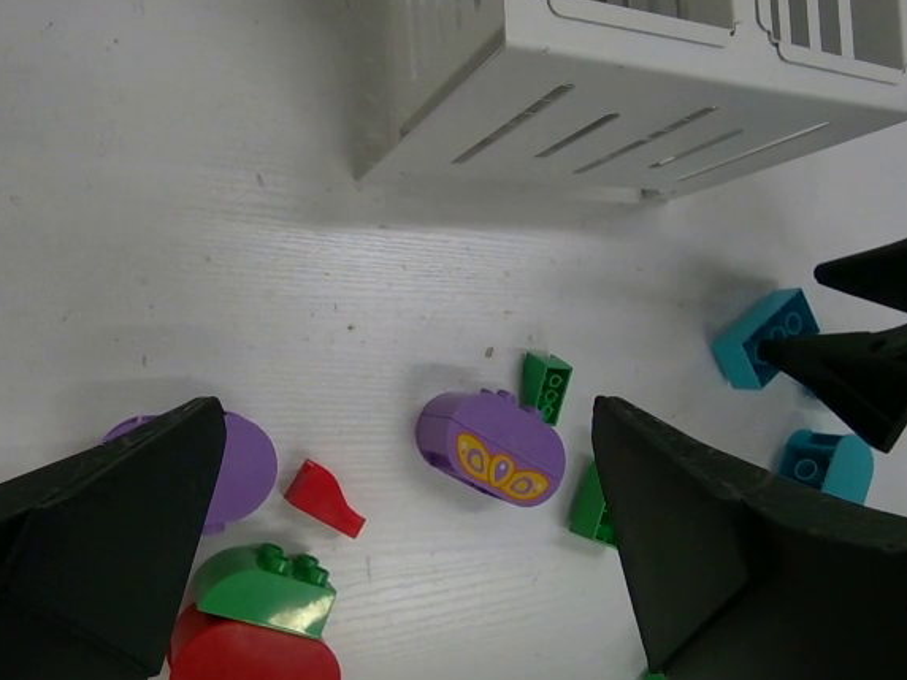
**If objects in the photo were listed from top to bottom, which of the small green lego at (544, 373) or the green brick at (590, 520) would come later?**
The green brick.

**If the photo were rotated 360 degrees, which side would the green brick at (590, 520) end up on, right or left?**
Right.

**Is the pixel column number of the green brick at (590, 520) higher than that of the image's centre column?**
Yes.

